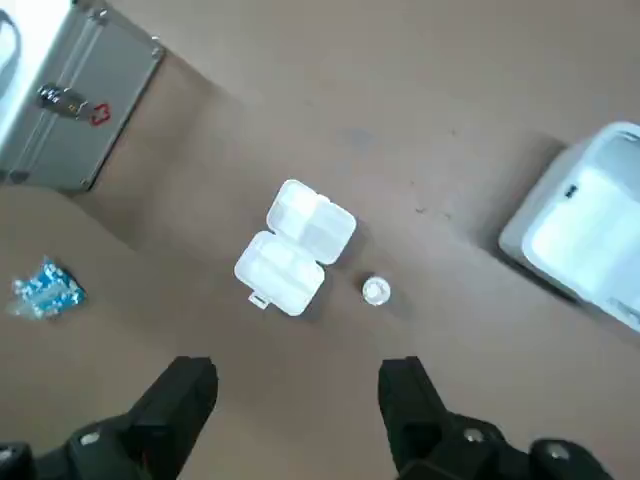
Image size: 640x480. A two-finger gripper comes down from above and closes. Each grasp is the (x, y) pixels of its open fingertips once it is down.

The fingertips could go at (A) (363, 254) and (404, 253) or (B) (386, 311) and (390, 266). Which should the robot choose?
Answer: B

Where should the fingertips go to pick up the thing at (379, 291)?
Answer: [[357, 286], [398, 288]]

